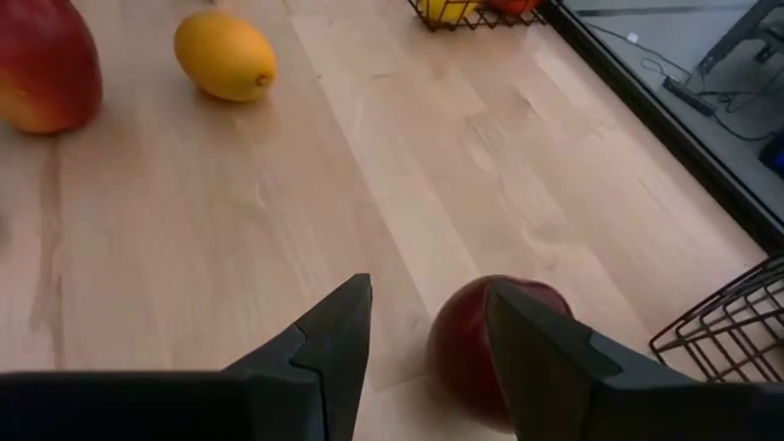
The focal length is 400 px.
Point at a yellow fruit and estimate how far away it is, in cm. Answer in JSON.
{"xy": [224, 53], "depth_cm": 26.9}
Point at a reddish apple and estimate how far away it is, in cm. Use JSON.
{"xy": [50, 71], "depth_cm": 22.5}
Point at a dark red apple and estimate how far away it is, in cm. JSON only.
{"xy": [461, 371], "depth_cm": 16.5}
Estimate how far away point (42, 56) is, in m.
0.219
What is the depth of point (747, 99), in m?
2.123
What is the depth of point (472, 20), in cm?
44.2
